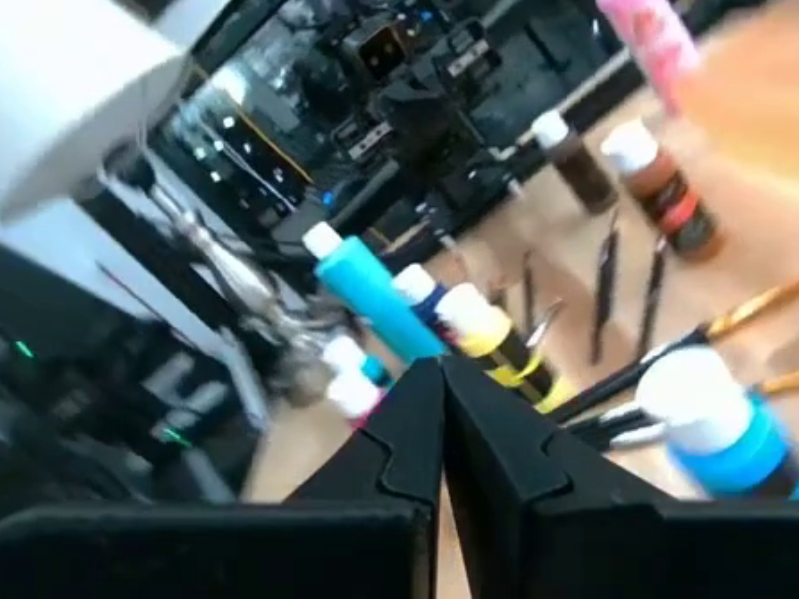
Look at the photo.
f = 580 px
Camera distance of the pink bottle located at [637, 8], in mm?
520 millimeters.

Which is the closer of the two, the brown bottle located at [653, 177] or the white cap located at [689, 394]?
The white cap.

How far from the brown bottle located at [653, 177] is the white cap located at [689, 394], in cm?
21.8 centimeters.

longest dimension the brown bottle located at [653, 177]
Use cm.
10.5 centimeters.

